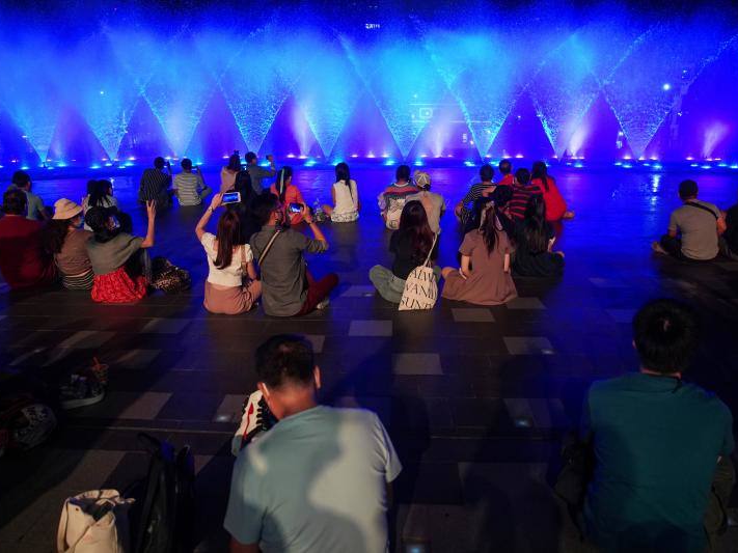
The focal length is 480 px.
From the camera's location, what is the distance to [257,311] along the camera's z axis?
6032mm

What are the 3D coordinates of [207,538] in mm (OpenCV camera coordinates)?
(-903, 1464, 2696)

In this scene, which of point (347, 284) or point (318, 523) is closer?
point (318, 523)

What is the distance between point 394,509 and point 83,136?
115 feet

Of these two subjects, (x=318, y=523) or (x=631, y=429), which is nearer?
(x=318, y=523)

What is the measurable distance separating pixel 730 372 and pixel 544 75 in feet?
91.8

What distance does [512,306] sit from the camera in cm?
608

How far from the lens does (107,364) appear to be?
14.8 feet

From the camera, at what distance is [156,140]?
3423cm

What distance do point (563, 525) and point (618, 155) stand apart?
113ft

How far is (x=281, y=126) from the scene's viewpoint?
3428 cm

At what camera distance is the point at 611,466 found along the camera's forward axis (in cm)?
226

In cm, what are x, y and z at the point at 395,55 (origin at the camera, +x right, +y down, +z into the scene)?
(171, -1402, 3073)

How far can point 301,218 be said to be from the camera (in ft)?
33.2

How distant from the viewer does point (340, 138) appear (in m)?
34.4

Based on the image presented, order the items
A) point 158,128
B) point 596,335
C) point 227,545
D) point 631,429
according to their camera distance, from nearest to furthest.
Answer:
1. point 631,429
2. point 227,545
3. point 596,335
4. point 158,128

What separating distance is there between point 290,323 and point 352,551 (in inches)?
155

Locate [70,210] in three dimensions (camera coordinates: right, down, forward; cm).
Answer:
(-390, -87, 630)

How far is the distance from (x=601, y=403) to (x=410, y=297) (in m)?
3.66

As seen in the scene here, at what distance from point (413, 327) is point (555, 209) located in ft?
21.5

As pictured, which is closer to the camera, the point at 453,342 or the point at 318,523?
the point at 318,523

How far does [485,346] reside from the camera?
4.98m

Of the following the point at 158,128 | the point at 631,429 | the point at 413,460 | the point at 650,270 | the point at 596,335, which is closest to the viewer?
the point at 631,429
